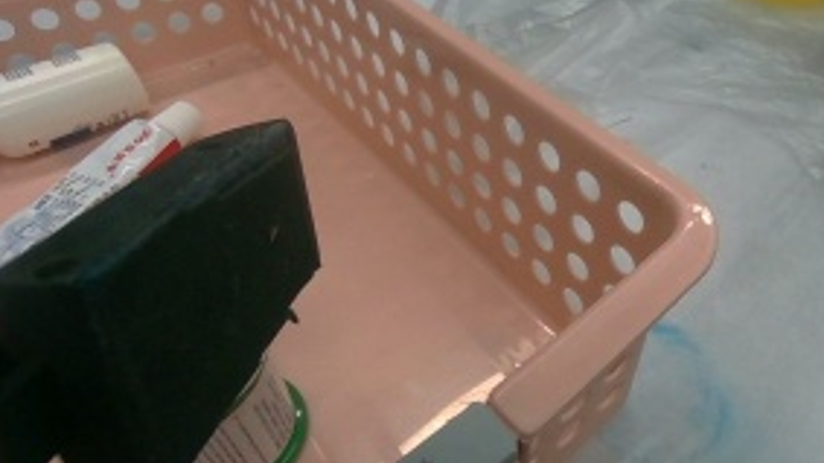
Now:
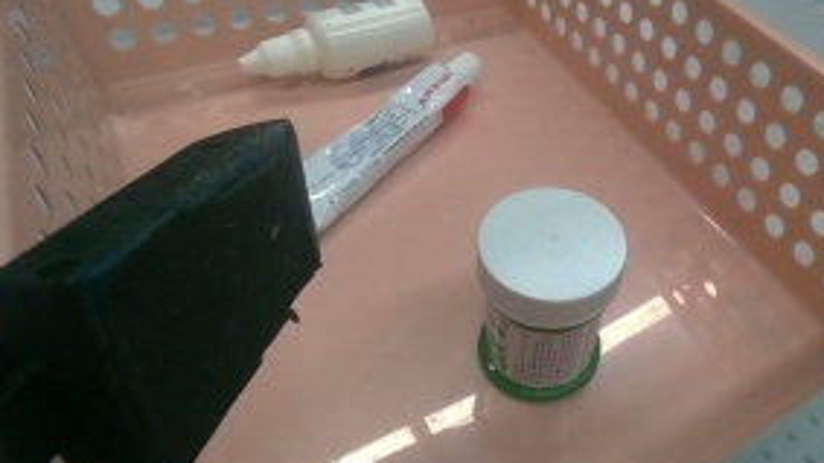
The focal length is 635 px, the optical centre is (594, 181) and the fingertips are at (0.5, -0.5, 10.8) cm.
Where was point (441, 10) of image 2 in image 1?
[165, 55]
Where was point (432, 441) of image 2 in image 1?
out of view
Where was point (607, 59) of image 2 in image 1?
[357, 98]
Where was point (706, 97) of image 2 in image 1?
[446, 135]
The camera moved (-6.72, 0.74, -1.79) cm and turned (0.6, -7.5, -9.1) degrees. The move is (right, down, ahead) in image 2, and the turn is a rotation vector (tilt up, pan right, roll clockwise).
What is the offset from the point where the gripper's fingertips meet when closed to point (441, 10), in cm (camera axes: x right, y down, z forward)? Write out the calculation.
Match in image 1: (165, 55)
Lens distortion: small
Corrected for the turn = (165, 55) rotated by (-0.6, 7.5, 9.1) degrees = (300, 16)
Disparity in x = 300 − 441 = -141 px
Pixels from centre = 300 − 594 = -294 px
Depth = (focal length × move right − pixels from centre × move ahead) / disparity = (635 × (-6.72) − (-294) × (-1.79)) / (-141) = (-4267.2 − 526.26) / (-141) = -4793.46 / (-141) = 34.0 cm
Right of the camera = (x − centre x) × depth / focal length = (441 − 594) × 34.0 / 635 = -8.2 cm
Down from the camera = (y − centre y) × depth / focal length = (10 − 181) × 34.0 / 635 = -9.2 cm
From the fingertips = (right, down, depth) − fingertips = (-8.2, -9.2, 34.0) − (0.5, -0.5, 10.8) = (-8.7, -8.7, 23.2) cm
Is that point where the fingertips would close? no
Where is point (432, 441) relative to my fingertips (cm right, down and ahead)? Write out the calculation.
Match in image 1: out of view, so can't triangulate
Depth by eye ≈ 18.1 cm
Right of the camera = (x − centre x) × depth / focal length = (432 − 594) × 18.1 / 635 = -4.6 cm
Down from the camera = (y − centre y) × depth / focal length = (441 − 181) × 18.1 / 635 = 7.4 cm
From the fingertips = (right, down, depth) − fingertips = (-4.6, 7.4, 18.1) − (0.5, -0.5, 10.8) = (-5.1, 7.9, 7.3) cm
Is that point where the fingertips would close? no
